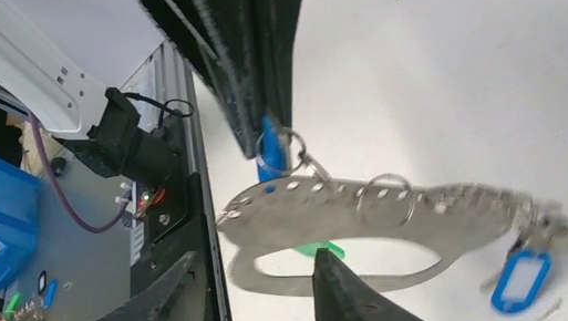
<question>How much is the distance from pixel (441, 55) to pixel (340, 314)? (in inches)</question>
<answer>13.8 inches</answer>
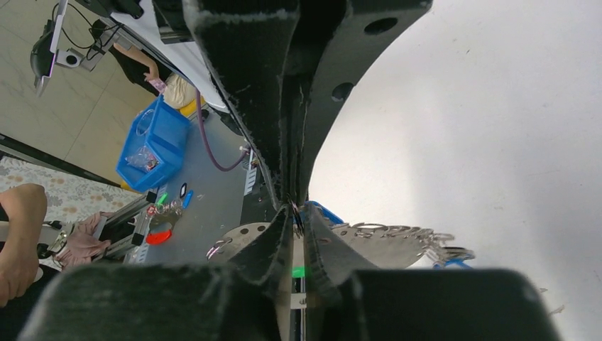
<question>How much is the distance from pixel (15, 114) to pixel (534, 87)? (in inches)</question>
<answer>113.7 inches</answer>
